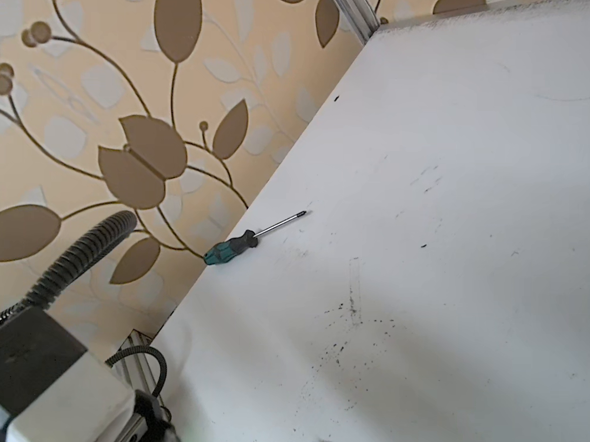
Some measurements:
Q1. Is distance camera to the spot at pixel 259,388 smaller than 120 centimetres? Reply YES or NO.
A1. YES.

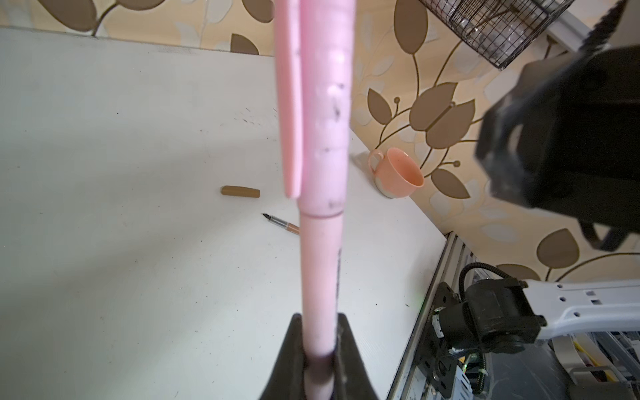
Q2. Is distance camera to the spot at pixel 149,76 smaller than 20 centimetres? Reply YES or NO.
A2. NO.

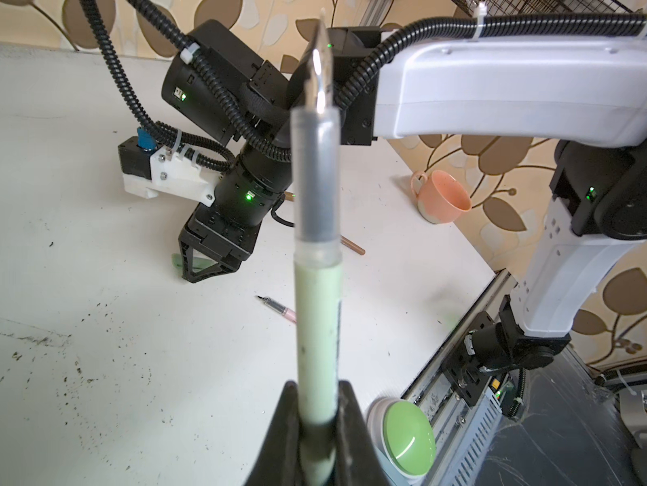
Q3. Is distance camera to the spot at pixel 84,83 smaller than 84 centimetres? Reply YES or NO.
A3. YES.

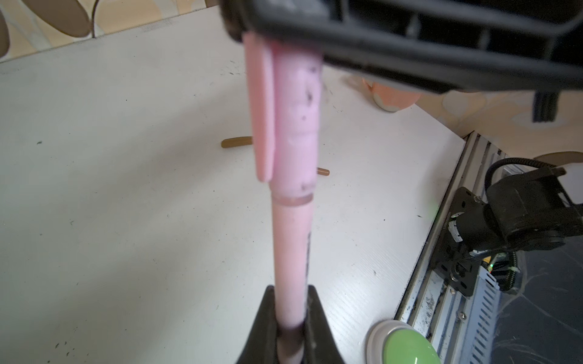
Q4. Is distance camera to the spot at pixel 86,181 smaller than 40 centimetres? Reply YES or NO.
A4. YES.

